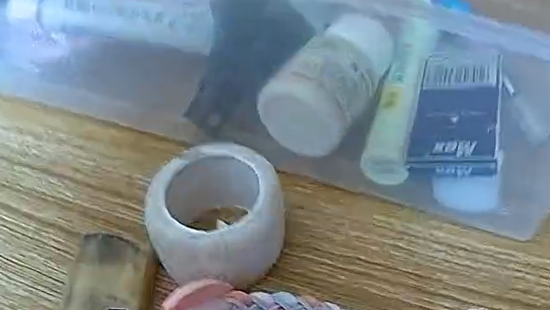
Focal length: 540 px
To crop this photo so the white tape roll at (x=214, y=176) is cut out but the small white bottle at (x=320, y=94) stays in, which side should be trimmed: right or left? Left
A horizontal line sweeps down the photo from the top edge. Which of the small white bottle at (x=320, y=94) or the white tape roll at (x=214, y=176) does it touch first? The small white bottle
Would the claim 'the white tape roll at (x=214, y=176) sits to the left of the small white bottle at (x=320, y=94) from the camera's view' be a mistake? No
